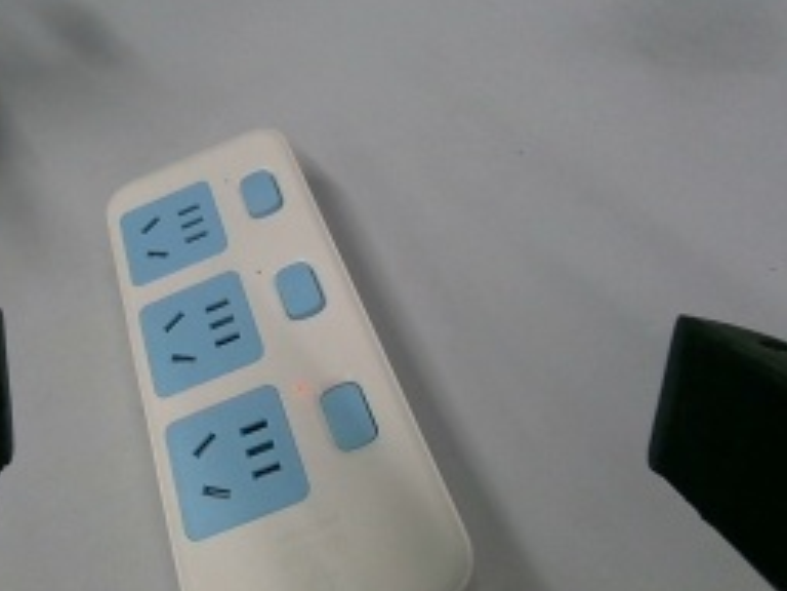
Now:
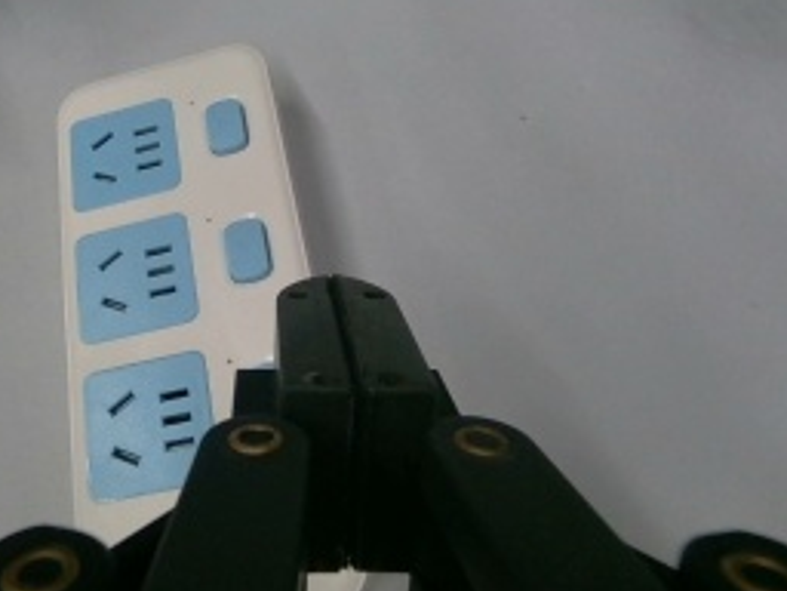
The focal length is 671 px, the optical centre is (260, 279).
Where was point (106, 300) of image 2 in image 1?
[174, 356]
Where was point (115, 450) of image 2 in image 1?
[204, 489]
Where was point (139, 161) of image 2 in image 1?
[187, 235]
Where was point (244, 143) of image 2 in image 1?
[279, 203]
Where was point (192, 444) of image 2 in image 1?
[278, 469]
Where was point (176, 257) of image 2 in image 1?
[234, 307]
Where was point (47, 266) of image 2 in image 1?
[108, 351]
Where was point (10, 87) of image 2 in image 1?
[55, 207]
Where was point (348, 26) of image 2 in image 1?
[349, 107]
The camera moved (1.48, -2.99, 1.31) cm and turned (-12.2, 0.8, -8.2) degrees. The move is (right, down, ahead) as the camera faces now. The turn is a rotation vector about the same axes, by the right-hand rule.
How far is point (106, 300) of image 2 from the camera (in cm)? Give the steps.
Match in image 1: (174, 356)
Lens distortion: small
Without the rotation = (174, 356) rotated by (12.2, -0.8, 8.2) degrees = (165, 199)
Disparity in y = 199 - 300 = -101 px
Pixels from centre = 199 - 279 = -80 px
Depth = (focal length × move down - pixels from centre × move ahead) / disparity = (671 × (-2.99) - (-80) × 1.31) / (-101) = (-2006.29 - (-104.8)) / (-101) = -1901.49 / (-101) = 18.8 cm
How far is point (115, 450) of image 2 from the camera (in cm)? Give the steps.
Match in image 1: (204, 489)
Lens distortion: small
Without the rotation = (204, 489) rotated by (12.2, -0.8, 8.2) degrees = (179, 330)
Disparity in y = 330 - 450 = -120 px
Pixels from centre = 330 - 279 = 51 px
Depth = (focal length × move down - pixels from centre × move ahead) / disparity = (671 × (-2.99) - 51 × 1.31) / (-120) = (-2006.29 - 66.81) / (-120) = -2073.1 / (-120) = 17.3 cm
